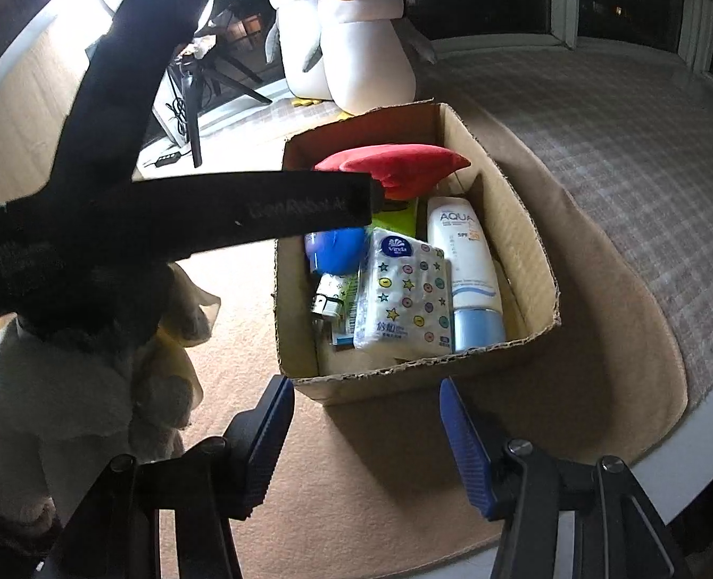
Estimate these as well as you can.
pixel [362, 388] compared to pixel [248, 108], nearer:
pixel [362, 388]
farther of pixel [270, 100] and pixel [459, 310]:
pixel [270, 100]
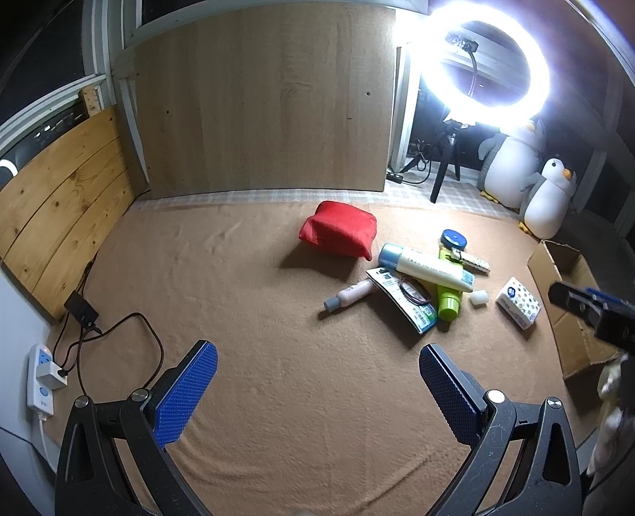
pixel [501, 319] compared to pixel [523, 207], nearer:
pixel [501, 319]
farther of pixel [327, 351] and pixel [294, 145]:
pixel [294, 145]
